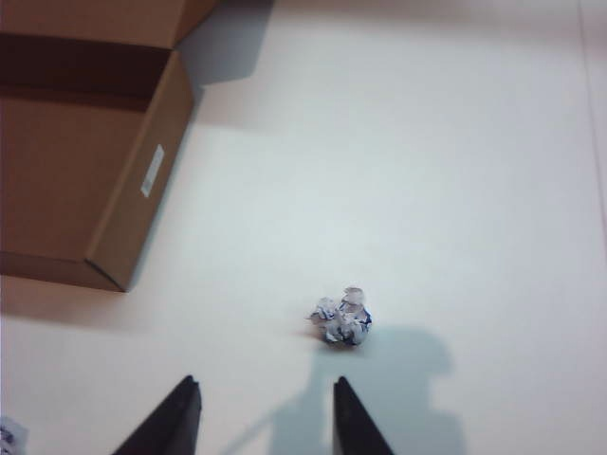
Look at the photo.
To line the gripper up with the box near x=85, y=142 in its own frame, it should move 0.19m to the left and 0.06m down.
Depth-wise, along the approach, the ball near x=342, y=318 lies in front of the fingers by 0.15m.
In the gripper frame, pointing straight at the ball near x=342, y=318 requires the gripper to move down.
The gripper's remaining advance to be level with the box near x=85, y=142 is 0.30m.
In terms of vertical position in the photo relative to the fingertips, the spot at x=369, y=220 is further up.
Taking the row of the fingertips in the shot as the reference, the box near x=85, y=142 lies above it.
